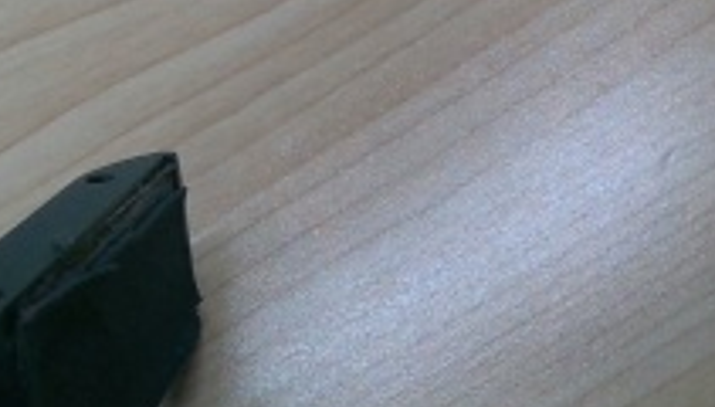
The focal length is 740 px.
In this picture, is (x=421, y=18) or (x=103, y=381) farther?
(x=421, y=18)

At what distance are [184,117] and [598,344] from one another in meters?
0.073

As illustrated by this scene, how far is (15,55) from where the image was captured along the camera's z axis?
5.07 inches

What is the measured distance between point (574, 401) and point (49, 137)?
0.090 m

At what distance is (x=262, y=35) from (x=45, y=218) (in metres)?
0.059

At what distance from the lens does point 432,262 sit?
10.9 cm

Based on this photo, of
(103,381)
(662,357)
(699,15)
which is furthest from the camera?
(699,15)

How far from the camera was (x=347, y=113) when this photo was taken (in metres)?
0.119

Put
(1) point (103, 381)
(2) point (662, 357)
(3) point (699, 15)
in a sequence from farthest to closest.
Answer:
(3) point (699, 15)
(2) point (662, 357)
(1) point (103, 381)

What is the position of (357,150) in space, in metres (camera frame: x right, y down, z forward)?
(0.000, -0.008, 0.117)

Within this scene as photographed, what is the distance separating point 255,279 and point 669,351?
61 millimetres

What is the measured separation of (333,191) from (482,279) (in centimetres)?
2.7

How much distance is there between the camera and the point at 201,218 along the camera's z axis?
0.115 meters

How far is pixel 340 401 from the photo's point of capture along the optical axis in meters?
0.102

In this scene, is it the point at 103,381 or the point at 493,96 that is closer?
the point at 103,381

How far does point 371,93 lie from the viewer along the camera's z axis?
121mm

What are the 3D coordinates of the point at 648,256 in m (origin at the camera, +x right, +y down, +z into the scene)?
(0.044, 0.008, 0.106)

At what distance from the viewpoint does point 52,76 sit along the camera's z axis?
0.415 ft

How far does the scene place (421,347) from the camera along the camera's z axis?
0.341 feet

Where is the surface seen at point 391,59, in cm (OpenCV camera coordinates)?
(0.6, -2.4, 12.3)

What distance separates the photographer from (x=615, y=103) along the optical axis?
0.382 ft

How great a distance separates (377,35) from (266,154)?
0.092 feet
